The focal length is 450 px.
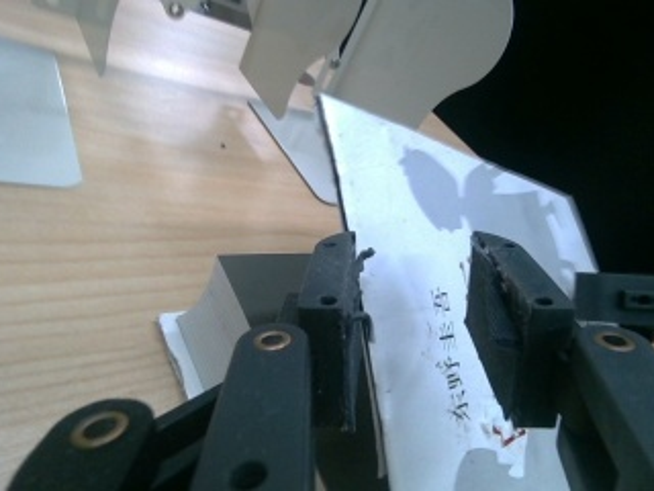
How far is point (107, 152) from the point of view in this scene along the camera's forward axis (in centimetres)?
25.3

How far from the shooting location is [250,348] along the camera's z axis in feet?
0.22

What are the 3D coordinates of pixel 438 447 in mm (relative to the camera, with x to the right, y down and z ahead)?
(24, 44, 95)

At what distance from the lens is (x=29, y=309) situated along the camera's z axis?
171 mm

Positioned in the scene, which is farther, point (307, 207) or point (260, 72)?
point (260, 72)

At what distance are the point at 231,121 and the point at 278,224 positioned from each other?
0.11 meters

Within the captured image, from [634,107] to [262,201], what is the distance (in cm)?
68.3

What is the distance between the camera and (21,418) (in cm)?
14.4

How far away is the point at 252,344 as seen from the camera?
0.07 meters

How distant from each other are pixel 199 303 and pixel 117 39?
0.27 metres

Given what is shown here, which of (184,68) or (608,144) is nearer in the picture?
(184,68)

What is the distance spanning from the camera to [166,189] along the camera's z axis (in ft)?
0.82

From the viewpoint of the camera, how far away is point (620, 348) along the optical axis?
0.06 metres

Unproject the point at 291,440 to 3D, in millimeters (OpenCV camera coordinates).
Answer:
(-4, 22, 50)

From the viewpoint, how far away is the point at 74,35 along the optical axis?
0.33 metres

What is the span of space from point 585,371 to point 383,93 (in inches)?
13.41

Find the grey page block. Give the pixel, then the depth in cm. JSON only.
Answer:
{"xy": [242, 307], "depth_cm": 16.5}

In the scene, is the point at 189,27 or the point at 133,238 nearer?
the point at 133,238
